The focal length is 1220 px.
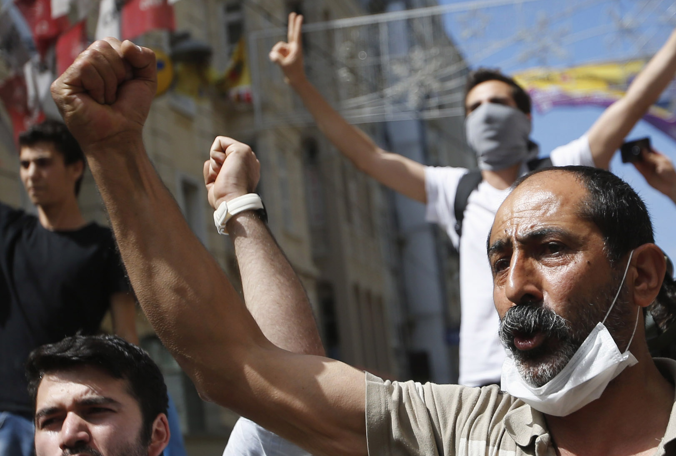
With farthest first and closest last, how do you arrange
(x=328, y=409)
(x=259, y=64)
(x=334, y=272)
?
(x=334, y=272) > (x=259, y=64) > (x=328, y=409)

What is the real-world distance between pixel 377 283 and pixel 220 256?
13.1 metres

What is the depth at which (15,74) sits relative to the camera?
11931mm

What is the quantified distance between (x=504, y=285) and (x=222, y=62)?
2516cm

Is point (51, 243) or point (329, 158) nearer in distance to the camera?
point (51, 243)

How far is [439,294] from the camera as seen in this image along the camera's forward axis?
4682cm

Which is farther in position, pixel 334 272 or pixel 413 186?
pixel 334 272

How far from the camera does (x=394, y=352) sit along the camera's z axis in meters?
41.4

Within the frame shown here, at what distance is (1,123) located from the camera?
1217cm

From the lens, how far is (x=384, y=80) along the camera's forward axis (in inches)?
886

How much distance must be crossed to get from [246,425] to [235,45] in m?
22.6

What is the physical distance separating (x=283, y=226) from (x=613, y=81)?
12380 mm

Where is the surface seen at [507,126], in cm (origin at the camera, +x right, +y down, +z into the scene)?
(61, -37, 436)

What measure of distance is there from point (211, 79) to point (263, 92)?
14.0ft

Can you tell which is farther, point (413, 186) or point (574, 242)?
point (413, 186)

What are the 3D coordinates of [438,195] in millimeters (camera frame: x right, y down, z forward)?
(385, -123, 4631)

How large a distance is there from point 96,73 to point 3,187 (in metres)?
15.8

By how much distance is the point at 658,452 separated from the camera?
82.5 inches

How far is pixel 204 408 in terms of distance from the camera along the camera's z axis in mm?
24160

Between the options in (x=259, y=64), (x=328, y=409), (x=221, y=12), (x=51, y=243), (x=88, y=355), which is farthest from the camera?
(x=221, y=12)

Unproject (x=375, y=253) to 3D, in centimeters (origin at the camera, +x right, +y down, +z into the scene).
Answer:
(122, 82, 3891)

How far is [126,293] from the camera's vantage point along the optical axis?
4629 millimetres

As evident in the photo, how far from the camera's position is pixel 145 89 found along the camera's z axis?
88.9 inches
